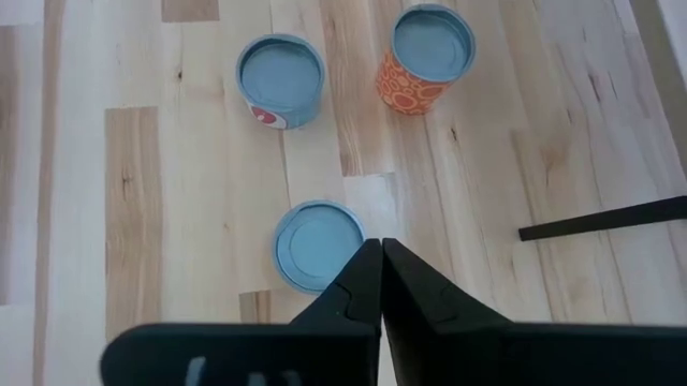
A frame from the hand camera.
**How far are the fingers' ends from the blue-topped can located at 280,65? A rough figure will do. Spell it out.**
Two hundred six millimetres.

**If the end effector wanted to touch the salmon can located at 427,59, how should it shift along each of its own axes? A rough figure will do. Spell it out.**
Forty-eight millimetres right, sixty millimetres up, one hundred eighty millimetres forward.

